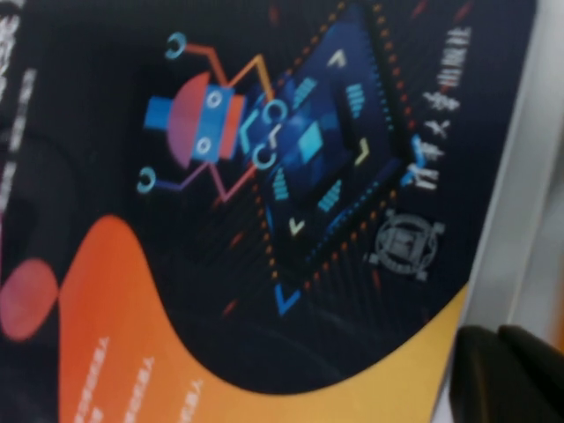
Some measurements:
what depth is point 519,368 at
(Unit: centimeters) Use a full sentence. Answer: The range from the camera to point 519,368 is 9.5 cm.
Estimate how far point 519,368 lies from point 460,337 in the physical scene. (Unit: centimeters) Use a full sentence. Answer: Between point 460,337 and point 519,368, the distance is 1.9 cm.
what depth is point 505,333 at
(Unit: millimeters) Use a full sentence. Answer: The camera sees point 505,333 at a depth of 110 mm.
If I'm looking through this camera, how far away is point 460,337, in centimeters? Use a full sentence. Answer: Looking through the camera, point 460,337 is about 11.4 cm away.
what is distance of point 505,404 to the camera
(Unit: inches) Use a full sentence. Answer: In this image, the depth of point 505,404 is roughly 3.3 in.
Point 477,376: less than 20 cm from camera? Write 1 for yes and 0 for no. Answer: 1
